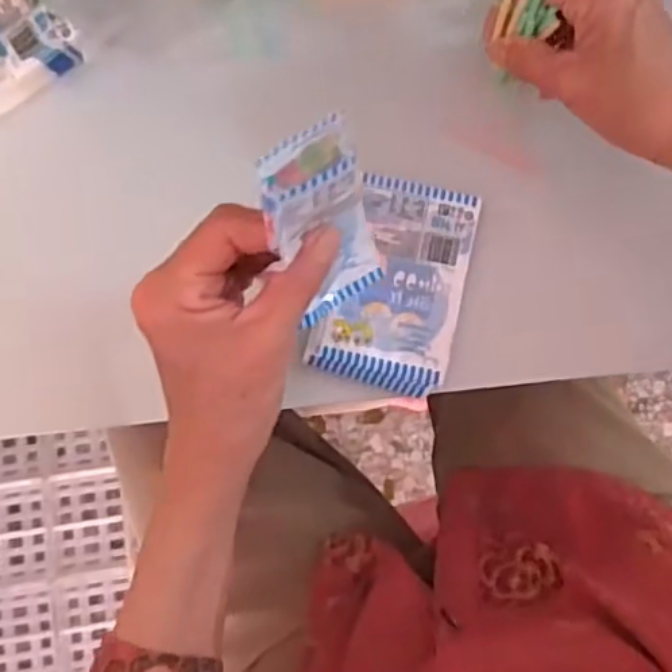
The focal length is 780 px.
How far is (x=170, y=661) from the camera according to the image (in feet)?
1.112

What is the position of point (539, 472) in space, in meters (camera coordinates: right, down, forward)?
(0.142, 0.092, 0.529)

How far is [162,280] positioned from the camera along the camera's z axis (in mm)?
323

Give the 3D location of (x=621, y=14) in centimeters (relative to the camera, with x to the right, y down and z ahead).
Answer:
(13.1, -14.8, 33.5)

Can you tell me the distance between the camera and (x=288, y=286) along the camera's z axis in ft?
1.068

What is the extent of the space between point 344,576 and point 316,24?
0.352 meters

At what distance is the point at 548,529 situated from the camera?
1.640ft

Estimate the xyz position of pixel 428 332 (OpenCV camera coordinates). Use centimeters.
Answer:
(5.1, -0.3, 41.2)

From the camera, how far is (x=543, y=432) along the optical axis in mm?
542

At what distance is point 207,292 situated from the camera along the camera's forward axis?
0.326 meters

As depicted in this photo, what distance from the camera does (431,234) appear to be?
1.366 feet

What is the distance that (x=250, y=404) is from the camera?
332 mm

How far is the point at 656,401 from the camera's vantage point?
1052 millimetres
